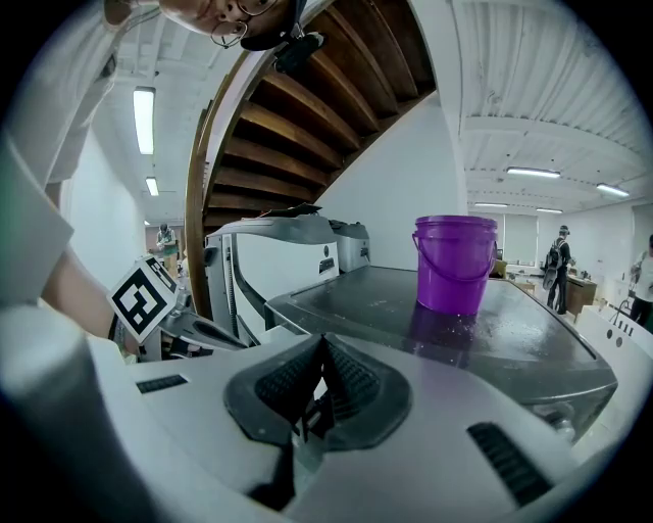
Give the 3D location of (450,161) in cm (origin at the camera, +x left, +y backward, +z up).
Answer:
(-113.4, -105.3, 89.3)

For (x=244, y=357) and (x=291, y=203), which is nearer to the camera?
(x=244, y=357)

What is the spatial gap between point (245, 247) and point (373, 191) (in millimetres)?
1393

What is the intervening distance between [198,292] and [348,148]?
208.3 cm

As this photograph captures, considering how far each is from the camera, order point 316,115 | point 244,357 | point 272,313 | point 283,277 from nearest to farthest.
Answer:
point 244,357 < point 272,313 < point 283,277 < point 316,115

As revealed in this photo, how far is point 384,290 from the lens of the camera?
1.248 ft

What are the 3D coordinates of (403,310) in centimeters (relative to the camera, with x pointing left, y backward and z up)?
(-14.4, -26.6, -9.7)

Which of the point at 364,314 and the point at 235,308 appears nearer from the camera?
the point at 364,314

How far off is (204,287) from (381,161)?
213.5 cm

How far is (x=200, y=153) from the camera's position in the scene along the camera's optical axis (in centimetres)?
101.4

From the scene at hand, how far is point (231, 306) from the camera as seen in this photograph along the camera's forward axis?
621 mm

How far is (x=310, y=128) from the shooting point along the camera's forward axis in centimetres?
109.4

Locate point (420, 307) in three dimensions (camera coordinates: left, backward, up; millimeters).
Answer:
(-184, -269, -97)

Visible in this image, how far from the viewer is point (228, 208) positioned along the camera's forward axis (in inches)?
53.95

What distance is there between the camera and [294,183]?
165.4 cm

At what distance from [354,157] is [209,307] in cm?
217.2

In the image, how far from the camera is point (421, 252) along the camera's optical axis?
27.8 centimetres

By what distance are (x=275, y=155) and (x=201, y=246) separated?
3.478 feet

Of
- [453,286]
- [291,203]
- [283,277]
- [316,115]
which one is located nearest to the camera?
[453,286]

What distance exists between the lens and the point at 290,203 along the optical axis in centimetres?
189.9

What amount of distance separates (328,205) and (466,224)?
1752mm

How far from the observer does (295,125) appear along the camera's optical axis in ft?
3.351

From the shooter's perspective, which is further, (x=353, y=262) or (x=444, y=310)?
(x=353, y=262)
